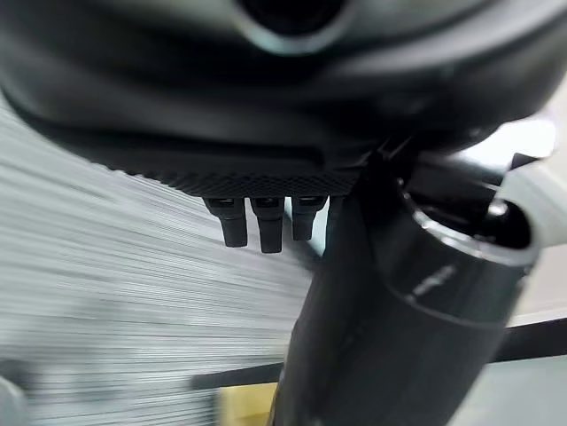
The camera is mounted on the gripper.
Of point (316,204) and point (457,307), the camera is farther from point (316,204).
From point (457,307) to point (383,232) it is 2 cm.
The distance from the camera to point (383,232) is 6 cm.
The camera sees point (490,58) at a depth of 5 cm.
